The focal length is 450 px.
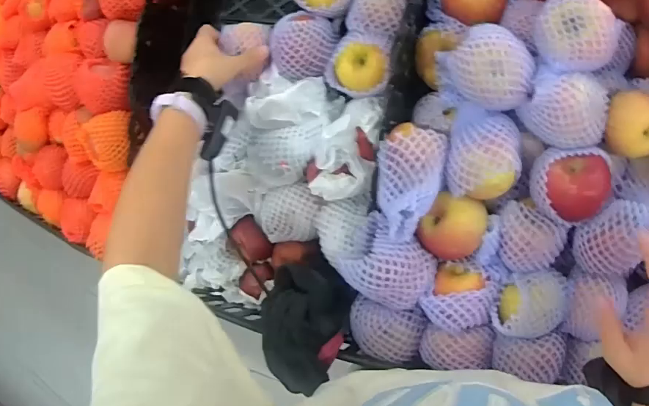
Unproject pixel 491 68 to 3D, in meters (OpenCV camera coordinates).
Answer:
(0.153, -0.121, 0.380)

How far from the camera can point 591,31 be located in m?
0.34

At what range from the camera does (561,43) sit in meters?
0.35

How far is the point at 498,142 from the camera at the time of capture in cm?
39.0

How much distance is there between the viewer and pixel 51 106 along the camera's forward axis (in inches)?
24.96

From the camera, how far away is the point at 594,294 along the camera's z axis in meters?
0.40

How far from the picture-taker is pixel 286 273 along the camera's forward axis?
1.810 ft

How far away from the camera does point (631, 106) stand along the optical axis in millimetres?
353

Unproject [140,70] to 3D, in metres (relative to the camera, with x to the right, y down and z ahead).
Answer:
(-0.266, -0.173, 0.583)

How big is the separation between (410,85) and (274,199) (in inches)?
8.76

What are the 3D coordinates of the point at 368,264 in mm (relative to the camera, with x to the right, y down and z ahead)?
(42, 60, 434)

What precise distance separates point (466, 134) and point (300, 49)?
222 millimetres

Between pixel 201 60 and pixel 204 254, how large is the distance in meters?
0.27

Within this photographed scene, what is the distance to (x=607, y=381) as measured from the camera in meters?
0.32

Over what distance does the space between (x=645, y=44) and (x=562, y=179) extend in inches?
7.81

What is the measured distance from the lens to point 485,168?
393mm
